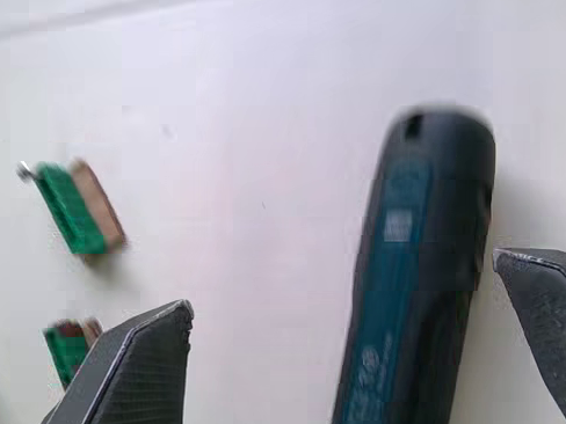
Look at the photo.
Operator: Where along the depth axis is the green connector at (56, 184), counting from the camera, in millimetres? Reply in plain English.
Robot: Looking through the camera, the green connector at (56, 184) is about 185 millimeters away.
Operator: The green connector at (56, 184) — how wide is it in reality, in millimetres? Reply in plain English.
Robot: The physical width of the green connector at (56, 184) comes out to 14 millimeters.
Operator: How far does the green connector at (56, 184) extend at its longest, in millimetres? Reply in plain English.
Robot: At its longest, the green connector at (56, 184) measures roughly 43 millimeters.
